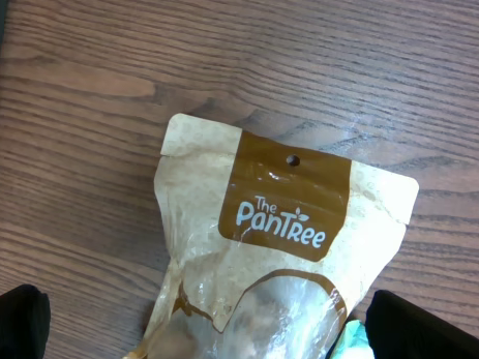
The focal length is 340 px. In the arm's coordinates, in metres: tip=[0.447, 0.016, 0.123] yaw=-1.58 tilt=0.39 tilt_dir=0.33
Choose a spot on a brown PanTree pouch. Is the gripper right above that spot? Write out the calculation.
Brown PanTree pouch: at (287, 216)
Going straight down, the gripper lands at: (224, 235)
Error right in the image ≈ 0.034 m
Error up in the image ≈ 0.010 m
Image right, in the arm's axes = (cos(yaw), sin(yaw)) = (cos(-1.58), sin(-1.58)) = (-0.009, -1.000)
Image up, in the arm's axes = (-sin(yaw), cos(yaw)) = (1.000, -0.009)
Move = error right * image right + error up * image up = 0.034 * (-0.009, -1.000) + 0.010 * (1.000, -0.009) = (0.010, -0.034) m
Goal = tip + move = (0.447, 0.016) + (0.010, -0.034) = (0.457, -0.018) m
Length of the move = sqrt(0.010^2 + (-0.034)^2) = 0.035 m
Lined up (within 0.02 m)? 0.035 >= 0.02, so no
